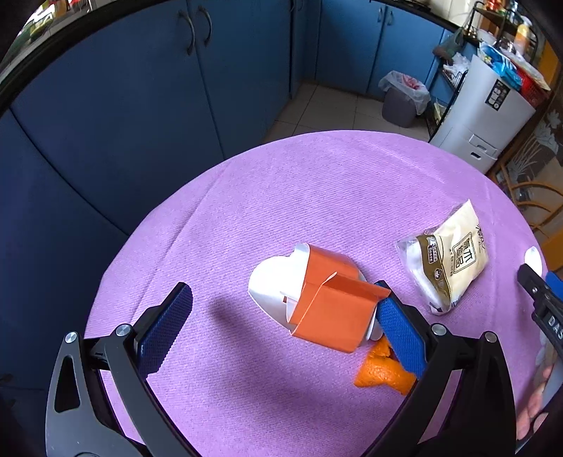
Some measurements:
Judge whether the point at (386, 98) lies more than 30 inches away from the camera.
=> Yes
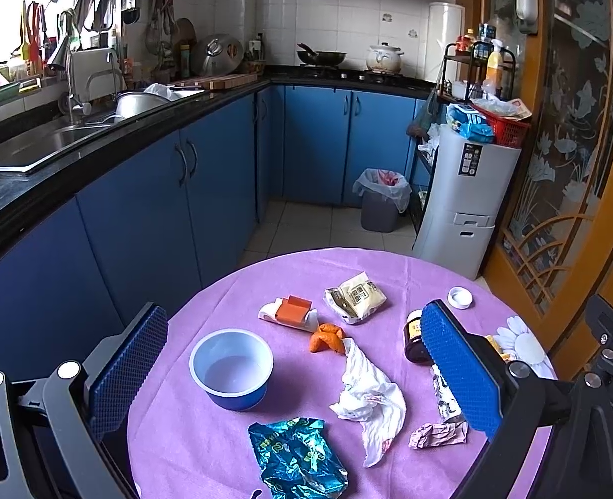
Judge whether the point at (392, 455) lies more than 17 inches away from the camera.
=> No
